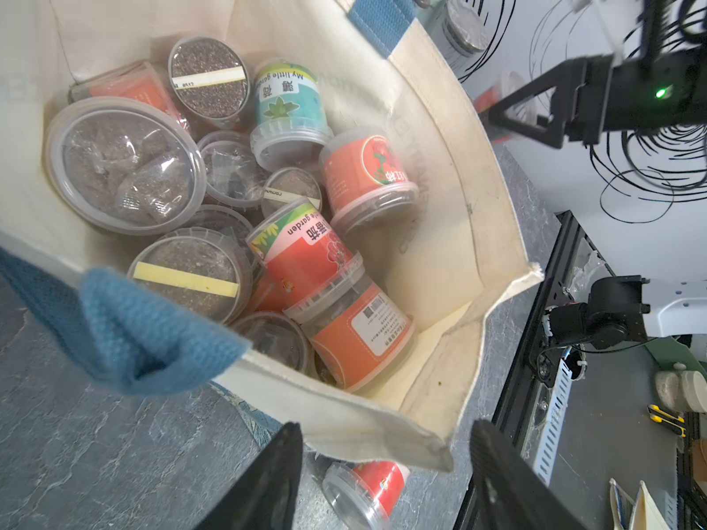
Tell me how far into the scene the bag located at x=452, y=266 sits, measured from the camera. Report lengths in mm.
230
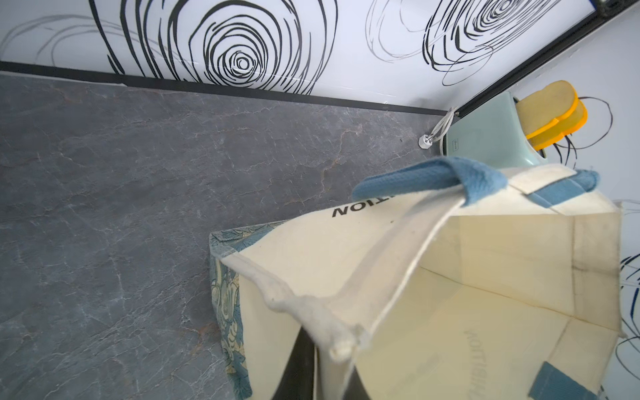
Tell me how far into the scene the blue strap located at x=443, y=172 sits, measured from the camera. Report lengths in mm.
90
